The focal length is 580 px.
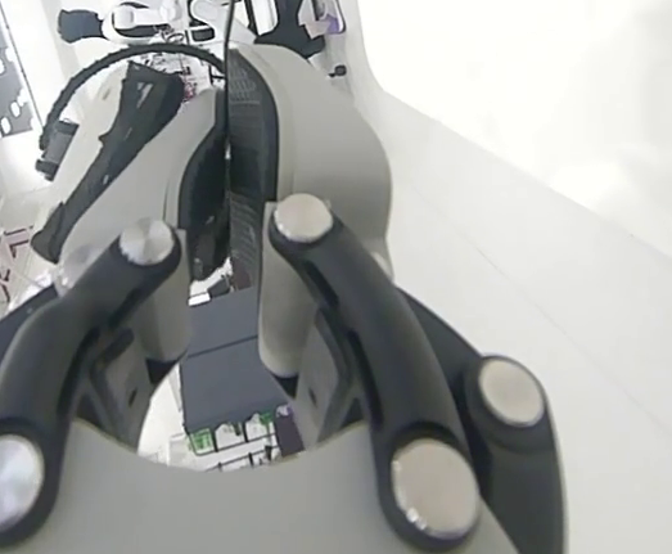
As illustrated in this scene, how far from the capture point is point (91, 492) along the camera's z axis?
0.072m

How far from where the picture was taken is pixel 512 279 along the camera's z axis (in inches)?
81.96

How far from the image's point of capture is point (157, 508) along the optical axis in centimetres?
7.1

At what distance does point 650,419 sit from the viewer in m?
1.714

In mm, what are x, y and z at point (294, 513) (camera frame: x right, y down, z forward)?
(-6, 23, 74)

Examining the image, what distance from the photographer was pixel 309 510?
0.074m

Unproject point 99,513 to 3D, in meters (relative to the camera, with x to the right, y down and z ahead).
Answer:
(-0.026, 0.024, 0.071)

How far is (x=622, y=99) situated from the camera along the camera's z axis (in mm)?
339

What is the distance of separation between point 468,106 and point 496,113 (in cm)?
4.1

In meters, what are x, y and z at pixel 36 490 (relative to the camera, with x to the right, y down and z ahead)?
(-0.033, 0.022, 0.068)

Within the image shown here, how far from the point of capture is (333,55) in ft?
9.542

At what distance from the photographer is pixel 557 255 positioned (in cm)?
178.2

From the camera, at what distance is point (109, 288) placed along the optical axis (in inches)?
3.45

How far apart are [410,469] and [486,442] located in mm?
13
